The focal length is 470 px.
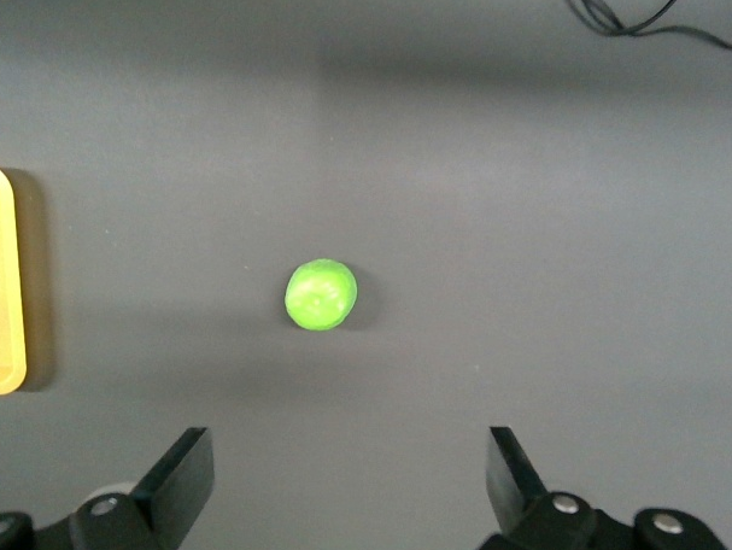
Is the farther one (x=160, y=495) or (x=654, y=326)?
(x=654, y=326)

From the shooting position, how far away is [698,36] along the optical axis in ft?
1.59

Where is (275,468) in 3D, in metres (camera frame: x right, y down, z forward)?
(-0.112, 0.239, 0.573)

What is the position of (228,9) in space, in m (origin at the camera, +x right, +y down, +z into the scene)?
(-0.145, -0.281, 0.493)

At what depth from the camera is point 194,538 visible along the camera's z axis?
1.939 feet

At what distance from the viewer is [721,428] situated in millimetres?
549

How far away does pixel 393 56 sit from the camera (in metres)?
0.49

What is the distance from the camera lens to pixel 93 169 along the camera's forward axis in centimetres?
52.2

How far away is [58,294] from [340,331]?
33.4 centimetres

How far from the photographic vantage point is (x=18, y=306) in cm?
52.4

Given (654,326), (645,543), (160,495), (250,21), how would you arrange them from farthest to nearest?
(654,326), (250,21), (160,495), (645,543)

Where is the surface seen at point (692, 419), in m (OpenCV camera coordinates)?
(0.392, 0.173, 0.548)

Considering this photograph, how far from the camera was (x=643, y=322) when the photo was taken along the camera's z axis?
0.53 meters

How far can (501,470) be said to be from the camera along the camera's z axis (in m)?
0.13

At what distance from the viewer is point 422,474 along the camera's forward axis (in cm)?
56.8

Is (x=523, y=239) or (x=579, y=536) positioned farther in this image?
(x=523, y=239)

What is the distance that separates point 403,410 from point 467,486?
128 millimetres

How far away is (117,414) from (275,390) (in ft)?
0.65

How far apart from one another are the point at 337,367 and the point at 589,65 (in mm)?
432

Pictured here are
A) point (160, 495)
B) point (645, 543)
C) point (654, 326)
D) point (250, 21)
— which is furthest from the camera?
point (654, 326)

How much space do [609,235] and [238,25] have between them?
0.46m

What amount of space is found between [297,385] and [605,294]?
1.225 ft

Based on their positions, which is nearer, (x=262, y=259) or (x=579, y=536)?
(x=579, y=536)
